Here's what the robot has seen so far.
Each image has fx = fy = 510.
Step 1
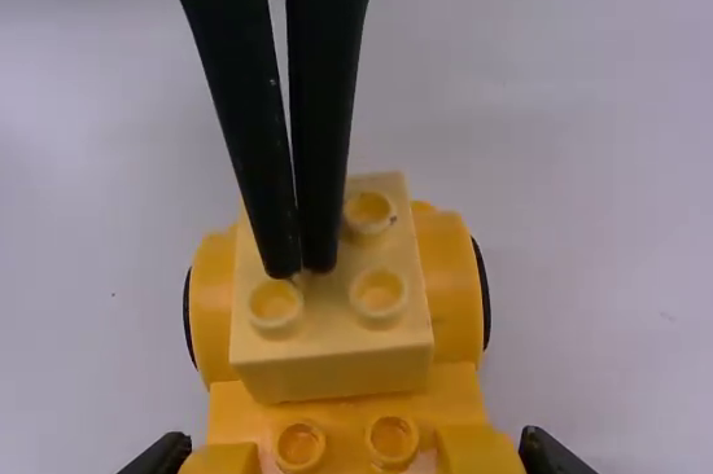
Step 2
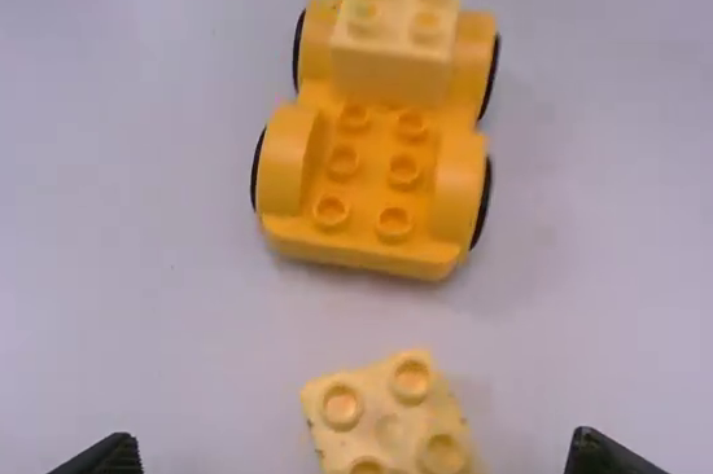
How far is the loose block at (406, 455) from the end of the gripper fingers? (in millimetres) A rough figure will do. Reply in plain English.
That's about 13 millimeters.
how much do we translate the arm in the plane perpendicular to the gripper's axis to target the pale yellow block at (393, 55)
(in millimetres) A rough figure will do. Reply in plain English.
I'd say 10 millimeters to the right and 67 millimeters up.
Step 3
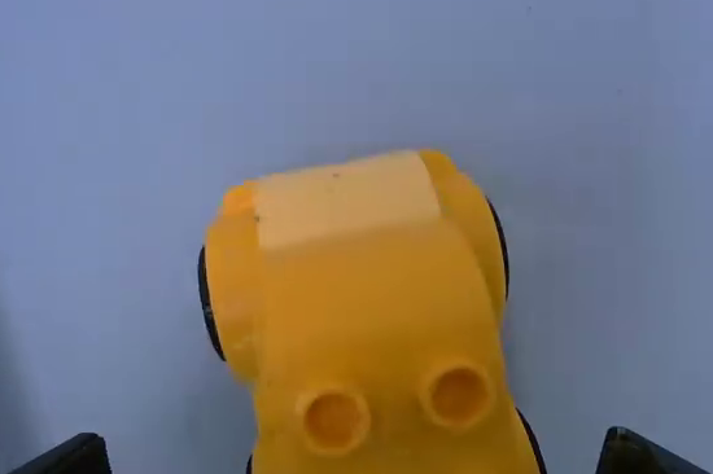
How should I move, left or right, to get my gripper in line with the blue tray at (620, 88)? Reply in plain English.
Should be right.
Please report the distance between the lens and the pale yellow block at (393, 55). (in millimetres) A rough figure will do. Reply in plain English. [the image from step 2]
I'd say 129 millimeters.
